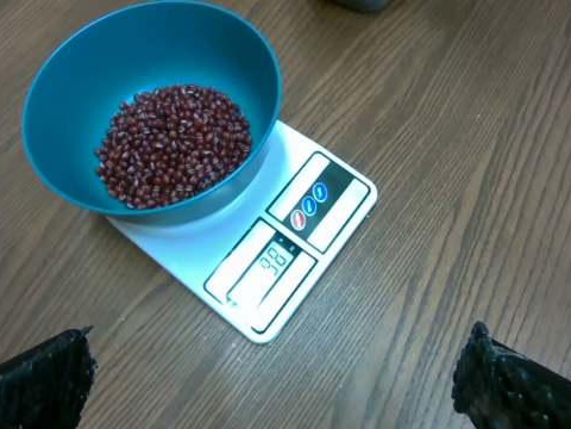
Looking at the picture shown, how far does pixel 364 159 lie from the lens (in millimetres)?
335

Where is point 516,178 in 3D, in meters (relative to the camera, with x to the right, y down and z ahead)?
(0.192, -0.030, 0.322)

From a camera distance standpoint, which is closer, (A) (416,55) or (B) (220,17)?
(B) (220,17)

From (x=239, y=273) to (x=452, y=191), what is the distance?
7.33 inches

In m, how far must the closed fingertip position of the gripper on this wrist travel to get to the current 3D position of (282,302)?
0.182

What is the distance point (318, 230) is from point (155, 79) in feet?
0.590

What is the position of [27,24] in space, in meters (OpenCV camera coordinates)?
(-0.289, -0.213, 0.425)

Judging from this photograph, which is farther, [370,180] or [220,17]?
[370,180]

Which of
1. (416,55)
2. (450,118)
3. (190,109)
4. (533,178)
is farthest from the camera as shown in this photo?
(416,55)

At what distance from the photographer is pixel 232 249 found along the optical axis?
286 mm

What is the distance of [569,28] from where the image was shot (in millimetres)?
383

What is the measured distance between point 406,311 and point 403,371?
0.135ft

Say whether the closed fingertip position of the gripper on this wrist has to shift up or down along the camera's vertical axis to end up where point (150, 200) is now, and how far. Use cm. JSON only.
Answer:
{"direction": "up", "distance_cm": 4.4}

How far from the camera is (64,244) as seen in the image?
0.317 metres

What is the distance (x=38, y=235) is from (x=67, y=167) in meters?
0.098

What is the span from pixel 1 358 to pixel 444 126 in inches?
15.90

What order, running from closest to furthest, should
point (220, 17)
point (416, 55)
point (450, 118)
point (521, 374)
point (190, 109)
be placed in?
1. point (521, 374)
2. point (220, 17)
3. point (190, 109)
4. point (450, 118)
5. point (416, 55)

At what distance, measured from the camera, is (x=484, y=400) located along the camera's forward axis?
8.7 centimetres

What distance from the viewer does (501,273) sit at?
291 mm

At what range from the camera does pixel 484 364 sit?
8.8 centimetres

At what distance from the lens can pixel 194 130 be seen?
28.5 centimetres

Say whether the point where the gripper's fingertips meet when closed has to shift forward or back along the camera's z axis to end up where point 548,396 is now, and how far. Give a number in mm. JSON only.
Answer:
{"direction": "back", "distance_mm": 28}

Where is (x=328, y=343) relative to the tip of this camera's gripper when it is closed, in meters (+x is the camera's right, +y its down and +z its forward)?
(0.033, 0.059, 0.182)

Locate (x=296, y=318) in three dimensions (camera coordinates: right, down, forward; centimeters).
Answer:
(0.8, 7.7, 28.5)

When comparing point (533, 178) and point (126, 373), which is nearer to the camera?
point (126, 373)

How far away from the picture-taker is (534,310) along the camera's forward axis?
0.916 ft

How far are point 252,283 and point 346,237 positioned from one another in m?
0.078
